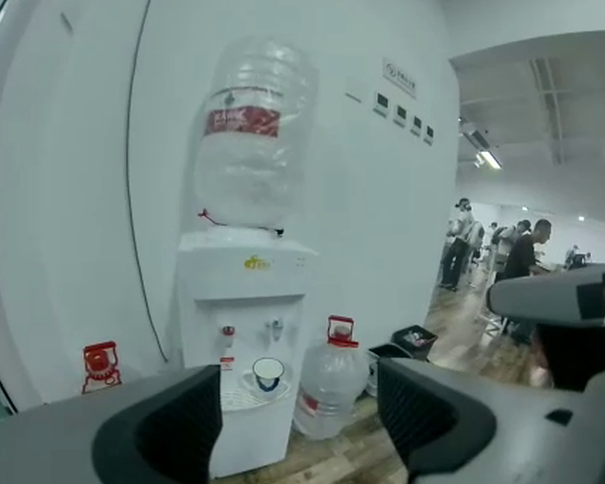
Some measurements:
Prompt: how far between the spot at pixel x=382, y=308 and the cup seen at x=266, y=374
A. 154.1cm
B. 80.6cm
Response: B

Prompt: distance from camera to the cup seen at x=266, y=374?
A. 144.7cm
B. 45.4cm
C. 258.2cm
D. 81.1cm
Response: B

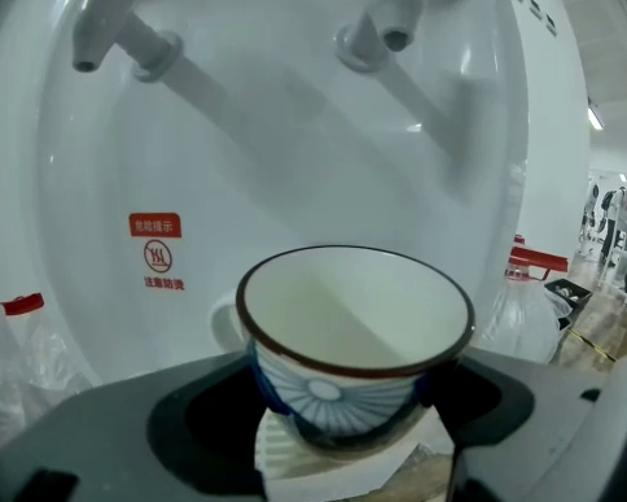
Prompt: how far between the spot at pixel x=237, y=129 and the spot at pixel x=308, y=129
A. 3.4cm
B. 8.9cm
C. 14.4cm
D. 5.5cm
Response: A

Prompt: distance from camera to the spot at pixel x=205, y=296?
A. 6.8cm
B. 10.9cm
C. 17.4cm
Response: B

